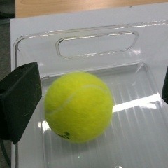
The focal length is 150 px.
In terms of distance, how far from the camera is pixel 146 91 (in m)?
0.191

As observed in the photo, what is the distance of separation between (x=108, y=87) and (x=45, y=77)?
0.082m

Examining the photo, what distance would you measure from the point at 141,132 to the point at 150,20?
0.187 metres

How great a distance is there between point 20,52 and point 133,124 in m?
0.143

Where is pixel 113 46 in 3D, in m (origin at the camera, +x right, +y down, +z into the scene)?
(0.043, -0.055, 0.220)

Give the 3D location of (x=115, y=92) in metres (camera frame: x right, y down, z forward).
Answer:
(0.039, 0.011, 0.189)

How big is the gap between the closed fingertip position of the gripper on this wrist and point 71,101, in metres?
0.037

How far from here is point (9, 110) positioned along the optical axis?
0.230ft

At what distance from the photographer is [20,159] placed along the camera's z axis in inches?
6.14

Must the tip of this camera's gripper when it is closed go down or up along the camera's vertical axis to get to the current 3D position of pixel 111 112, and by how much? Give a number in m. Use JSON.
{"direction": "down", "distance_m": 0.032}

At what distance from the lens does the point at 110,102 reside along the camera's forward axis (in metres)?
0.142

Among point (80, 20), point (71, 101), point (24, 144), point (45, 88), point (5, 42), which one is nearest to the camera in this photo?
point (71, 101)

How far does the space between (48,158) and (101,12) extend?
0.232 meters

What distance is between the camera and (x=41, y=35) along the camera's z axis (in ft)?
0.460

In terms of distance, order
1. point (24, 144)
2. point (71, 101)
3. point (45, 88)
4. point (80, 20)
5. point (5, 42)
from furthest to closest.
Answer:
1. point (5, 42)
2. point (80, 20)
3. point (45, 88)
4. point (24, 144)
5. point (71, 101)

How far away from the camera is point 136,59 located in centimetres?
21.0

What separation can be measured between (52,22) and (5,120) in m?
0.211

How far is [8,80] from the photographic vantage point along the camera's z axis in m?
0.079

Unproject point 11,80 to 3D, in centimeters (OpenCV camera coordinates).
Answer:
(-3.7, -0.2, 7.9)

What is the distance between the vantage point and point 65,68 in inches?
7.94

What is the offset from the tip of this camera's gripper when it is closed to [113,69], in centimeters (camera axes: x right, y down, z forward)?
(2.9, -1.5, 9.5)

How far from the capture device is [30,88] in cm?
8.9

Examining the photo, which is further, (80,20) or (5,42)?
(5,42)

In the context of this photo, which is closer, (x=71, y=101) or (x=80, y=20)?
(x=71, y=101)

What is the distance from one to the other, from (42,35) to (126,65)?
0.118 metres

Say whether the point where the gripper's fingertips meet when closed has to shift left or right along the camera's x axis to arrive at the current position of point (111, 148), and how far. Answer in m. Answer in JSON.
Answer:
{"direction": "right", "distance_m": 0.019}

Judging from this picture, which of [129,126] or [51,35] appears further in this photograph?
[129,126]
